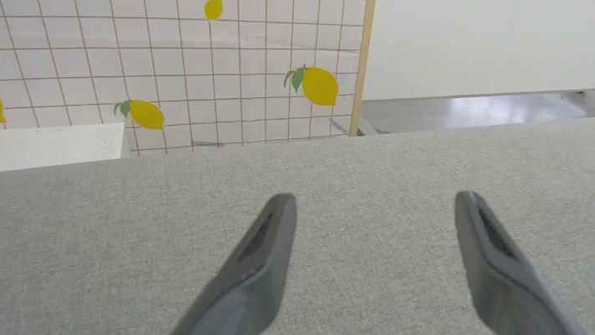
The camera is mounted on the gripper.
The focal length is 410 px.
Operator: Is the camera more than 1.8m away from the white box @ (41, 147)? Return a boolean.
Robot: False
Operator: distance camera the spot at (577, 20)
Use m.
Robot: Roughly 1.156m.
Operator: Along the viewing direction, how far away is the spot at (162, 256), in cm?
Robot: Roughly 22.7cm.
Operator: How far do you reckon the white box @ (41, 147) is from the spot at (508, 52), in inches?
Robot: Roughly 46.3in.
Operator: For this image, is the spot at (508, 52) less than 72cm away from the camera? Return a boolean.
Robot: False
